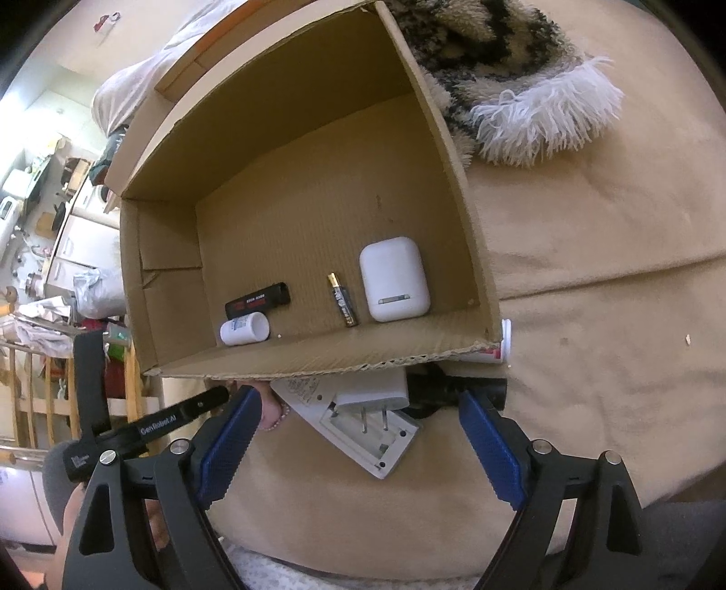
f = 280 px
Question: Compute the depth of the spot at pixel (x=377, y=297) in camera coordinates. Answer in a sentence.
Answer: Along the camera's viewing axis, the spot at pixel (x=377, y=297) is 7.3 in out.

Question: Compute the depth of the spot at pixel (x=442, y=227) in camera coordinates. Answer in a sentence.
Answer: Along the camera's viewing axis, the spot at pixel (x=442, y=227) is 7.1 in out.

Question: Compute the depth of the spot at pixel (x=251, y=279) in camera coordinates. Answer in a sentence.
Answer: Along the camera's viewing axis, the spot at pixel (x=251, y=279) is 9.9 in out.

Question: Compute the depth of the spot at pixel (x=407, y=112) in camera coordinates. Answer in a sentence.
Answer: Along the camera's viewing axis, the spot at pixel (x=407, y=112) is 6.8 in out.

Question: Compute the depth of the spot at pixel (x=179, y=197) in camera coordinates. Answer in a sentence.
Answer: Along the camera's viewing axis, the spot at pixel (x=179, y=197) is 9.4 in out.

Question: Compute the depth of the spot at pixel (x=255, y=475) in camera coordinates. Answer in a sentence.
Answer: Along the camera's viewing axis, the spot at pixel (x=255, y=475) is 8.9 in out.

